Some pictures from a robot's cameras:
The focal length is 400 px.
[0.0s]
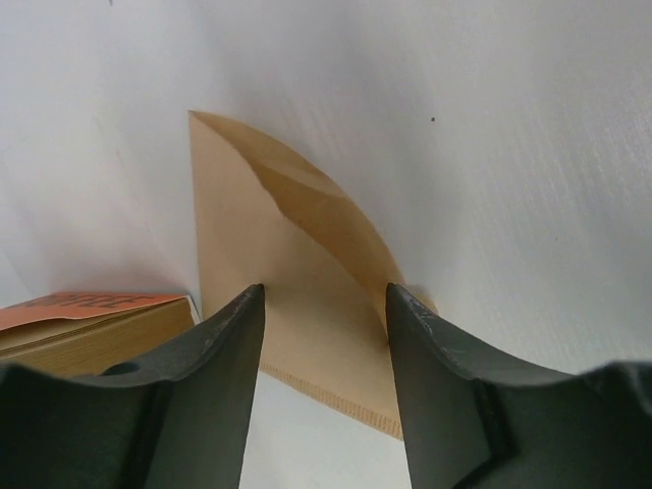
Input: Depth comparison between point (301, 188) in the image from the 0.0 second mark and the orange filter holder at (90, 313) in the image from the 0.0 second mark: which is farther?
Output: orange filter holder at (90, 313) in the image from the 0.0 second mark
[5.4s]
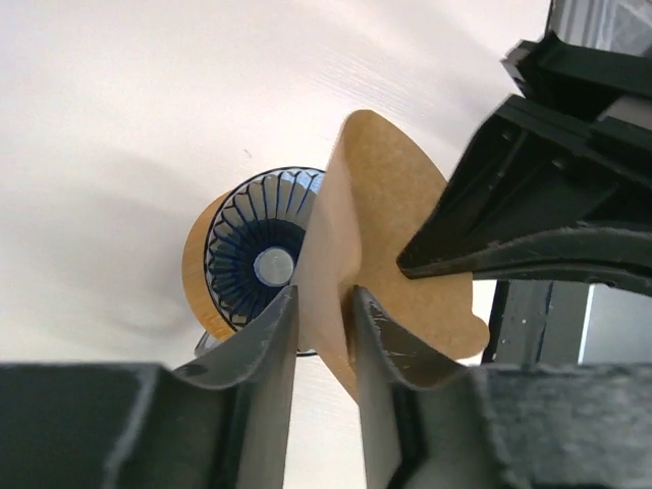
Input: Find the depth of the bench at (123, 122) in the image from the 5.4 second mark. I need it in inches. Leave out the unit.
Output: 13.7
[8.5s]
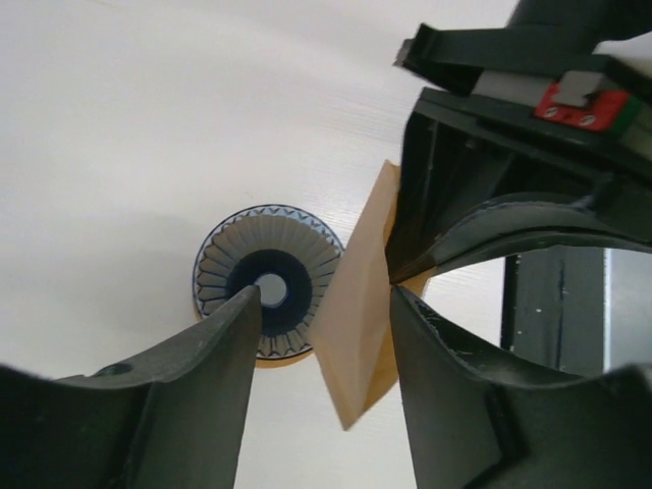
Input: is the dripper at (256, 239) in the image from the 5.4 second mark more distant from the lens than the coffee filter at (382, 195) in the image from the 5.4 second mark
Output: Yep.
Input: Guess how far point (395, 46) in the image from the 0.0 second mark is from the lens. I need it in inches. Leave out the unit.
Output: 5.1
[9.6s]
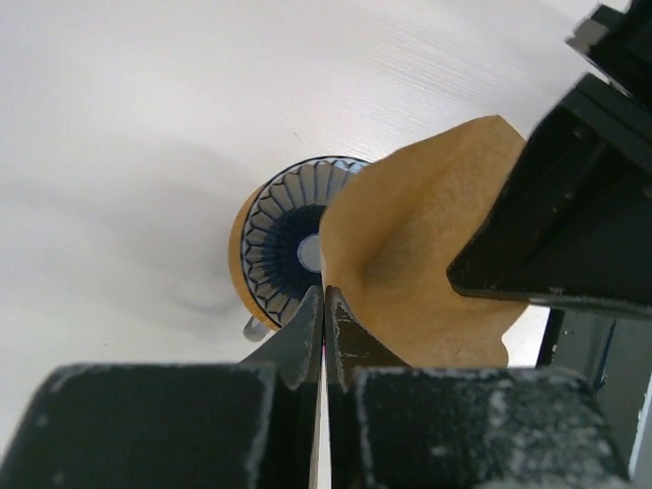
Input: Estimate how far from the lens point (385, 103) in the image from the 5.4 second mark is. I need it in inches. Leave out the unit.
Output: 17.2
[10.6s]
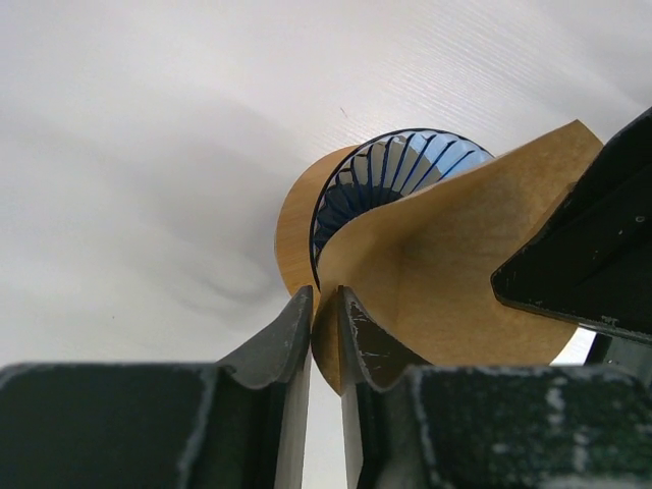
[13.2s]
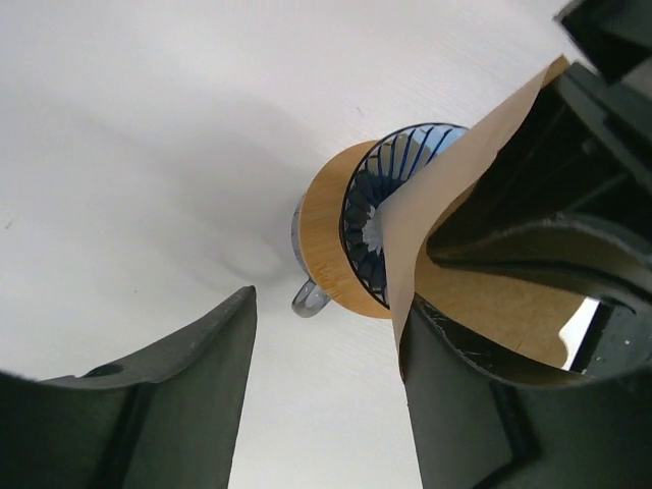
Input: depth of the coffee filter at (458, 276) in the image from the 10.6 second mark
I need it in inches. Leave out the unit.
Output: 6.2
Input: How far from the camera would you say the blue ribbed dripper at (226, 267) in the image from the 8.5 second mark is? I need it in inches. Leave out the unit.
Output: 10.5
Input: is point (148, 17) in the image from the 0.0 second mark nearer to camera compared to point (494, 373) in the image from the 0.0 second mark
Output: Nope.
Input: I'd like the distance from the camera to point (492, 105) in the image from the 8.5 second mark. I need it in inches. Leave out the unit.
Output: 4.4
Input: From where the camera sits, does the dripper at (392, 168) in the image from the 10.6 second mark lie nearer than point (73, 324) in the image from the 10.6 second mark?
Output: Yep.
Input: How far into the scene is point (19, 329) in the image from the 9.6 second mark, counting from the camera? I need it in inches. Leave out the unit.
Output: 13.0
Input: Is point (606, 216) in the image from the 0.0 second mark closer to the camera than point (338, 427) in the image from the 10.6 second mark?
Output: Yep.
